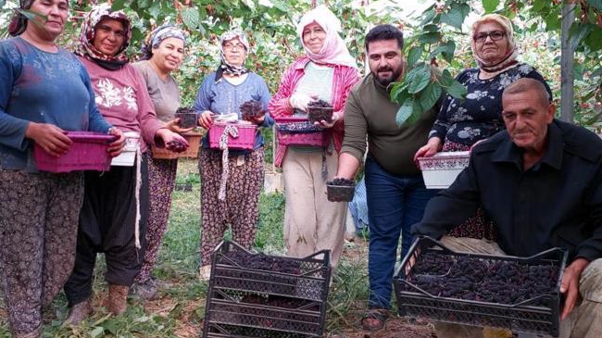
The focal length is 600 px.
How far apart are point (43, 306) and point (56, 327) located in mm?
320

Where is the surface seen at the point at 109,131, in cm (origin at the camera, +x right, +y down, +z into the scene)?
(-82, -16, 257)

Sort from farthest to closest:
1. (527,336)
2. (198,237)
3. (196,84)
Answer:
(196,84) → (198,237) → (527,336)

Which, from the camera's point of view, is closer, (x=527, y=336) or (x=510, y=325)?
(x=510, y=325)

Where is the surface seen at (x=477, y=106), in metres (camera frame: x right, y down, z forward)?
(0.80, -0.28, 2.70)

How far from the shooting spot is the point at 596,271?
196 centimetres

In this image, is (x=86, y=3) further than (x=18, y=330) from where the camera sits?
Yes

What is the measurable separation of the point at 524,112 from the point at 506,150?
17cm

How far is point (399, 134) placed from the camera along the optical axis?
299cm

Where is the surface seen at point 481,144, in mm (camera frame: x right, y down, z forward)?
(722, -97, 2406)

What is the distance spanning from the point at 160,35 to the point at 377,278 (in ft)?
6.00

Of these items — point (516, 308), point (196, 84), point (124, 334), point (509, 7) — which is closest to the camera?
point (516, 308)

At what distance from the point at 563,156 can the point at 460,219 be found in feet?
1.47

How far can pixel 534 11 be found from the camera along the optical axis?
9.93 ft

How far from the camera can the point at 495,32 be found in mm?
2698

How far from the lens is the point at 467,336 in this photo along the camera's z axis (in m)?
2.20

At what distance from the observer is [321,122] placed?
301 centimetres

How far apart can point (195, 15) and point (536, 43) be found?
26.2 ft

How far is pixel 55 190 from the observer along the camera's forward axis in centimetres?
241

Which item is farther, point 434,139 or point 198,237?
point 198,237

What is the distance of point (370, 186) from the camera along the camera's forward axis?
122 inches

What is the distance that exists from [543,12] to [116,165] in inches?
90.8

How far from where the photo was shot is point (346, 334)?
9.33ft
